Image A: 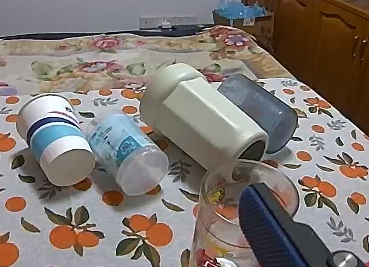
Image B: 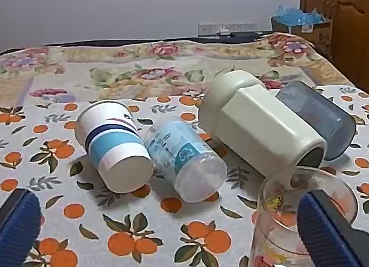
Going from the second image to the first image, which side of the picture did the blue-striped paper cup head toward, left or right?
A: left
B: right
A: left
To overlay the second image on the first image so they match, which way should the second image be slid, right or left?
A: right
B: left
B: left
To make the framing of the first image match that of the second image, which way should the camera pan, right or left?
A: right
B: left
B: left
